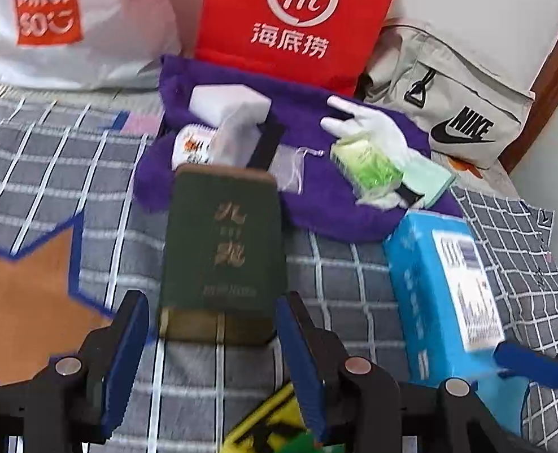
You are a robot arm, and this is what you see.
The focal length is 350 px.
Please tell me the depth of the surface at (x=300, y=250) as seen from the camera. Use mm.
Somewhere near 311 mm.
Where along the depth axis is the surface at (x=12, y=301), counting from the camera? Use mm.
Approximately 192 mm.
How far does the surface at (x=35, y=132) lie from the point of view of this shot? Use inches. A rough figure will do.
Roughly 11 in.
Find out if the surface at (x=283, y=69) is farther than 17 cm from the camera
yes
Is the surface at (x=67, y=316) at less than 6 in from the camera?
no
